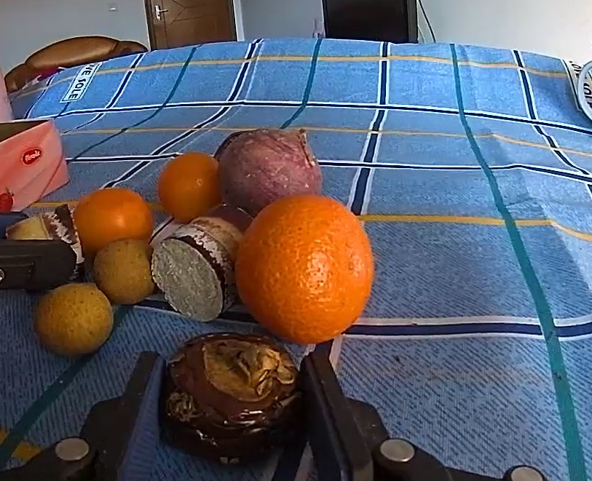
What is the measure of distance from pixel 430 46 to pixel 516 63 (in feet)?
0.328

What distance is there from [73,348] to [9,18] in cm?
461.2

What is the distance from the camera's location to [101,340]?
13.5 cm

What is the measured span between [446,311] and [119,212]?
5.43 inches

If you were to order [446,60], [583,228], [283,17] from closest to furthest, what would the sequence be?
[583,228] < [446,60] < [283,17]

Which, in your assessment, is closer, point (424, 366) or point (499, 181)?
point (424, 366)

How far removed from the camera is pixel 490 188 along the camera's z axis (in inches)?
9.43

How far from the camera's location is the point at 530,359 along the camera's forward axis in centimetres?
12.6

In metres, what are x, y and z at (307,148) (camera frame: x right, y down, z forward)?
(0.006, -0.040, 0.195)

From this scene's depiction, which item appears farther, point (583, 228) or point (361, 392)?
point (583, 228)

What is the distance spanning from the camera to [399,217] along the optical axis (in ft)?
0.707

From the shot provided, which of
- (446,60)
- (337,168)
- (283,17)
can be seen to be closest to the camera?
(337,168)

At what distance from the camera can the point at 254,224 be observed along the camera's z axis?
0.459ft

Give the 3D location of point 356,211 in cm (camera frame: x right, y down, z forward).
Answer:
(3.1, -1.5, 22.6)

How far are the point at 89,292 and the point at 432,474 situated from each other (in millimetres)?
119

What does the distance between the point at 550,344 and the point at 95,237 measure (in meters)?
0.182

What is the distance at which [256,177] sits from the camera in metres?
0.185

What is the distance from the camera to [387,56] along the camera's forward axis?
1.492 feet

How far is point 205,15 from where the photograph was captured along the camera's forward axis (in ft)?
13.372

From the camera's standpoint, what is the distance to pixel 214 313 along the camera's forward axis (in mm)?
150

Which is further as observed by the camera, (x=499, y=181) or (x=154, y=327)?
(x=499, y=181)

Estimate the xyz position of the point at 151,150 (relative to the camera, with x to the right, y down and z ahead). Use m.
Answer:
(-0.112, -0.072, 0.334)

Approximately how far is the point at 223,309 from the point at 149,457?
0.071 metres
